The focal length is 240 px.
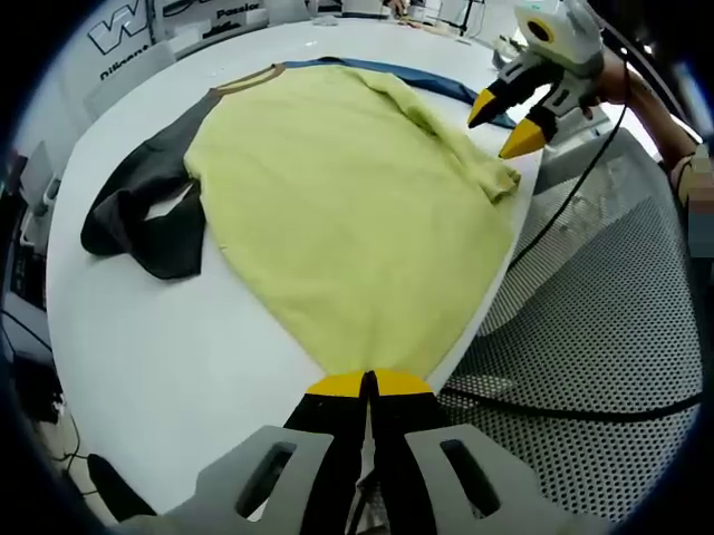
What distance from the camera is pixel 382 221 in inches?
6.38

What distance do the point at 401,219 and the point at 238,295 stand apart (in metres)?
0.121

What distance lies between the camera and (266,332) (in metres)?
0.125

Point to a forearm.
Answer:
(658, 113)

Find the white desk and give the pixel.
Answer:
(146, 368)

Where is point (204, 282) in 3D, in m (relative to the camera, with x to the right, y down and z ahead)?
(-0.103, 0.010, 0.131)

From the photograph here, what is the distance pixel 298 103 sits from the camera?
219mm

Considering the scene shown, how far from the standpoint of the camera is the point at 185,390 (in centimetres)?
10.2

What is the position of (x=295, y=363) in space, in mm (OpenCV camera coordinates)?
(-37, 54, 121)

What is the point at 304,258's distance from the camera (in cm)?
14.4

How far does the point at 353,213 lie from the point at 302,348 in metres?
0.095

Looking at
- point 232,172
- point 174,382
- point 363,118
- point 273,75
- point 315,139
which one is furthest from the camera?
point 273,75

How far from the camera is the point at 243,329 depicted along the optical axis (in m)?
0.123

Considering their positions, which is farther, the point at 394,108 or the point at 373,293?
the point at 394,108

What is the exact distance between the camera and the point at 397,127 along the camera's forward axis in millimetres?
212

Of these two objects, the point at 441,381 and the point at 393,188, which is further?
the point at 393,188

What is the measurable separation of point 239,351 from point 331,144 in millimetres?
180

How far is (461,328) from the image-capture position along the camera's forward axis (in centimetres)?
14.1

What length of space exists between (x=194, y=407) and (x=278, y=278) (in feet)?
0.337
